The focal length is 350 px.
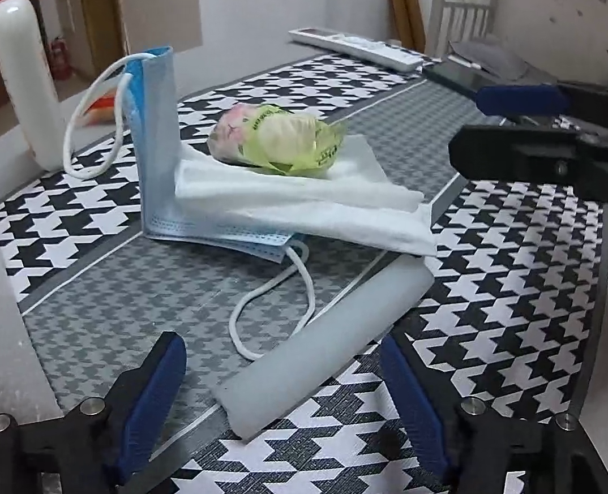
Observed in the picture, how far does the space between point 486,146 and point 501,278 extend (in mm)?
96

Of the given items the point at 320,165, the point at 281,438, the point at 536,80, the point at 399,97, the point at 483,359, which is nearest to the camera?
the point at 281,438

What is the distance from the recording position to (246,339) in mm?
141

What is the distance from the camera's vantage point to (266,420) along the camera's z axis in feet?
0.372

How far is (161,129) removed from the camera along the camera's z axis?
0.146 metres

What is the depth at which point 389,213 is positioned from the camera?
15.8 cm

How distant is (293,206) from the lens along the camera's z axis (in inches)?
5.94

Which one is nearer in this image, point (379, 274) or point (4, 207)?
point (379, 274)

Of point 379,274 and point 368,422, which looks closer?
point 368,422

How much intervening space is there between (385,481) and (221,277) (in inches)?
4.51

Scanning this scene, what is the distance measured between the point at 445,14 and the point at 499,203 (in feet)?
4.441

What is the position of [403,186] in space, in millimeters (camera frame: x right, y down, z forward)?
(64, -38, 215)

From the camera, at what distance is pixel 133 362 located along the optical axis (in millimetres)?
128

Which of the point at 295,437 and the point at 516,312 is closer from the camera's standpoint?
the point at 295,437

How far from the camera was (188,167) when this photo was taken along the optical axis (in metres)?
0.153

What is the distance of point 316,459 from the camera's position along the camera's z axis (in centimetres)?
10.9

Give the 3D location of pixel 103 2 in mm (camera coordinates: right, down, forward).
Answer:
(-1398, -1756, 1719)

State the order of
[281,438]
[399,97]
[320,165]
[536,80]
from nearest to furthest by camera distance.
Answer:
[281,438]
[320,165]
[399,97]
[536,80]

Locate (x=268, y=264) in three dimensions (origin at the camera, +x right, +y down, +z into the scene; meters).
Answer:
(-0.017, 0.009, 0.168)

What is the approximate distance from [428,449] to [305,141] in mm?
153

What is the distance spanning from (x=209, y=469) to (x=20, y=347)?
3.62 inches

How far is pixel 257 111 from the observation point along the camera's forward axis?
189 millimetres

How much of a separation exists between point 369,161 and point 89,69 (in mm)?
2982
